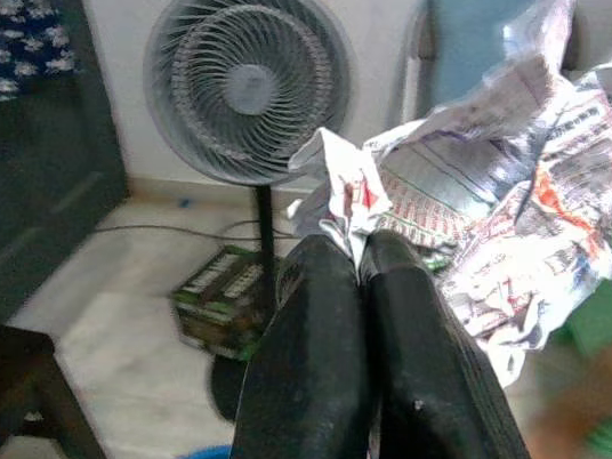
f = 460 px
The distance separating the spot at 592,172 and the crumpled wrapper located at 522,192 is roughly 2.2 centimetres.
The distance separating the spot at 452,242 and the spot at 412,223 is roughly 1.3 centimetres.
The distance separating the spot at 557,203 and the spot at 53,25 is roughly 122.7 centimetres.
